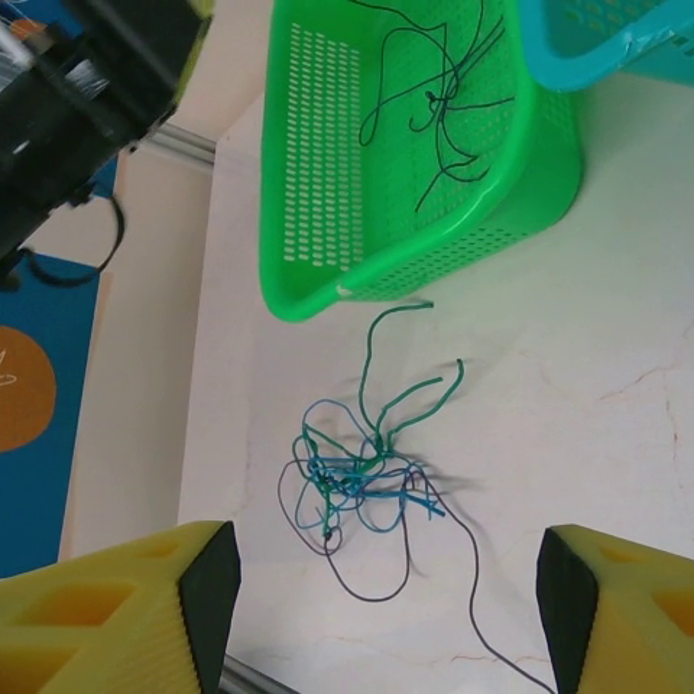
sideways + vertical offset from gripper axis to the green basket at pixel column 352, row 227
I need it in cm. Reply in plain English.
Move 3.0 centimetres to the left and 5.6 centimetres down.

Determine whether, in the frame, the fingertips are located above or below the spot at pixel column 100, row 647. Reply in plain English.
In the frame, the fingertips are above the spot at pixel column 100, row 647.

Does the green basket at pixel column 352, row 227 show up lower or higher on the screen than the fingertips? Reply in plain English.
The green basket at pixel column 352, row 227 is higher in the image.

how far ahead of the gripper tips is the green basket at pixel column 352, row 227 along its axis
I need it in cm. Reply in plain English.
Close to 41.4 centimetres.

